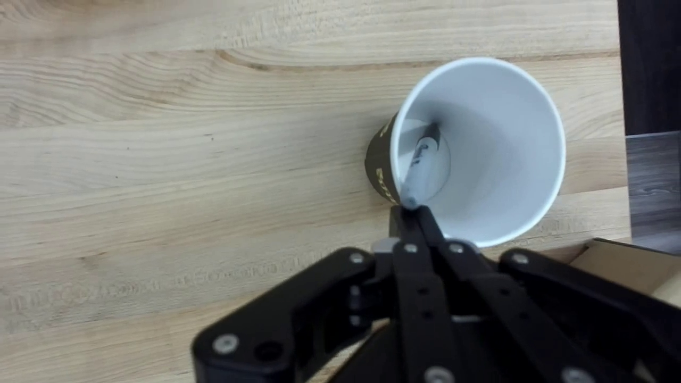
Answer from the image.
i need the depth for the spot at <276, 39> 26.5 cm
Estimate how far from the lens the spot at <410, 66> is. 28.3 cm
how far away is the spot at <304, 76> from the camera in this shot 27.0 cm
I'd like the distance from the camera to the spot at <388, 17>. 27.9 cm
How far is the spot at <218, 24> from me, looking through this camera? 25.8 cm
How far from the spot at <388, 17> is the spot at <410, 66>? 3.7 cm
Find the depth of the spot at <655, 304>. 10.0 cm
